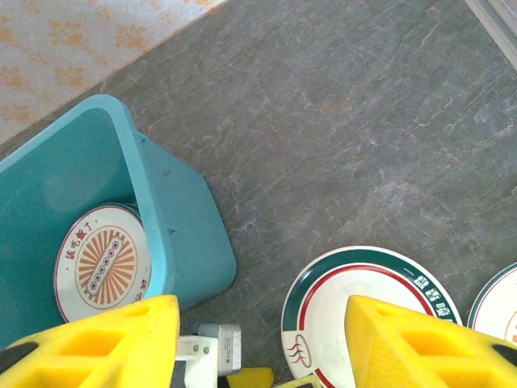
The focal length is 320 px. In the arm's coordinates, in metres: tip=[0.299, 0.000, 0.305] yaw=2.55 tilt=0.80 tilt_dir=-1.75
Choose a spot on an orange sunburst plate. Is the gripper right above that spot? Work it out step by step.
Orange sunburst plate: pixel (103, 263)
Where the gripper would land: (360, 286)
Offset right in the image ≈ -0.338 m
Offset up in the image ≈ 0.030 m
Image right, in the arm's axes = (cos(yaw), sin(yaw)) = (cos(2.55), sin(2.55)) = (-0.830, 0.558)
Image up, in the arm's axes = (-sin(yaw), cos(yaw)) = (-0.558, -0.830)
Move = offset right × image right + offset up × image up = -0.338 × (-0.830, 0.558) + 0.030 × (-0.558, -0.830) = (0.264, -0.214) m
Goal = tip + move = (0.299, 0.000) + (0.264, -0.214) = (0.563, -0.214) m
Length of the move = √(0.264² + (-0.214)²) = 0.340 m
Lined up (within 0.02 m)? 0.340 ≥ 0.02, so no
